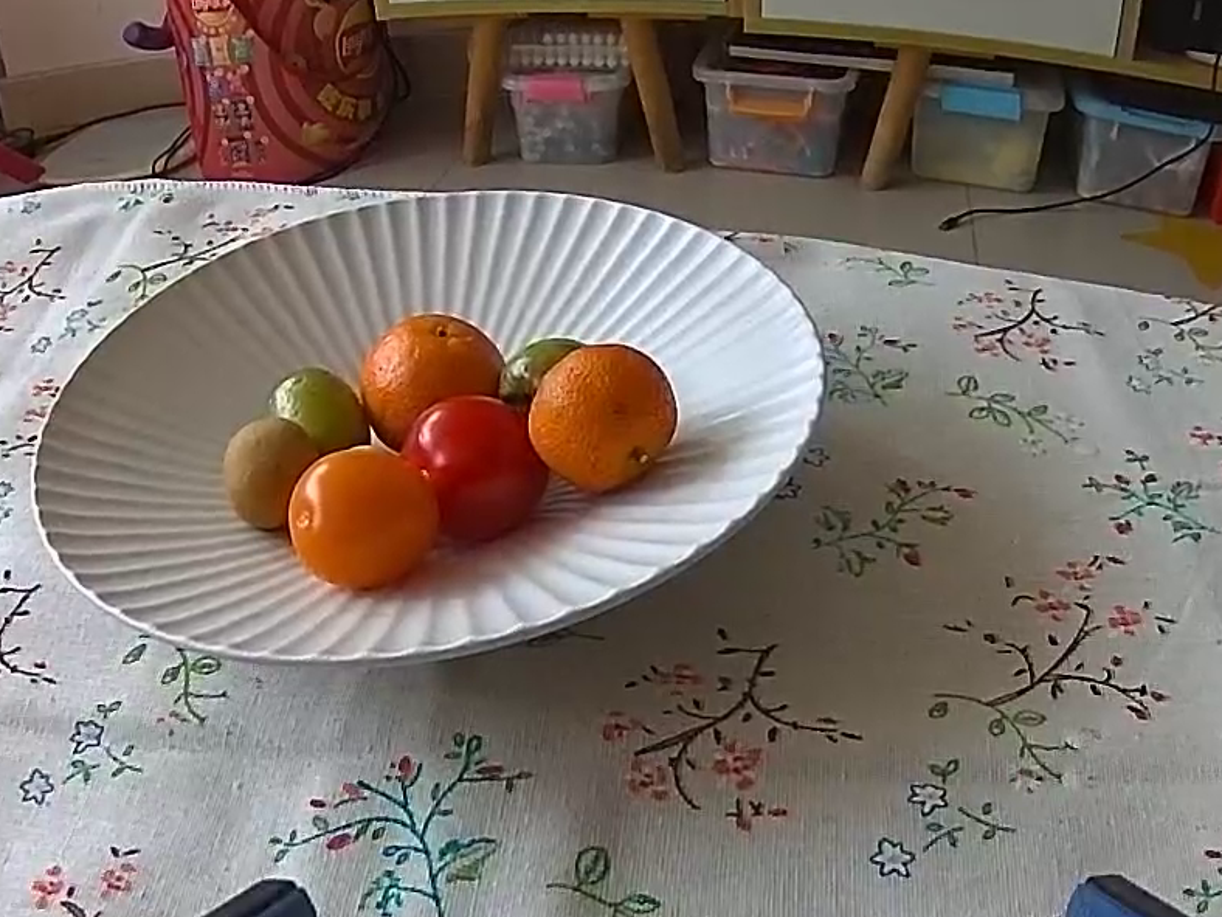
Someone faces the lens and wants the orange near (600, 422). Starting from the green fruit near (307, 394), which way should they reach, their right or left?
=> Left
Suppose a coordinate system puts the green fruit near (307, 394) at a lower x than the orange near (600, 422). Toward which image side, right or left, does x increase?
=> Right
